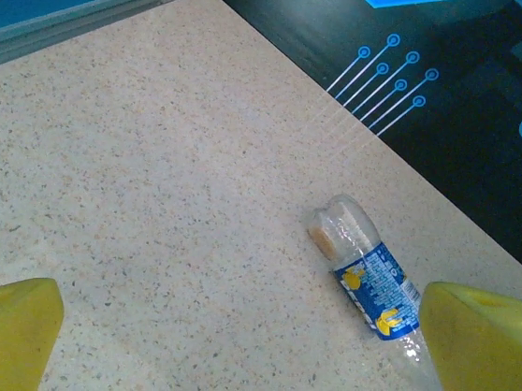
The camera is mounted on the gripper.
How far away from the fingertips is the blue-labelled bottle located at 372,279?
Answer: 0.287m
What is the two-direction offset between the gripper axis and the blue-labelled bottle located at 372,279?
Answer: 0.125m right / 0.176m down
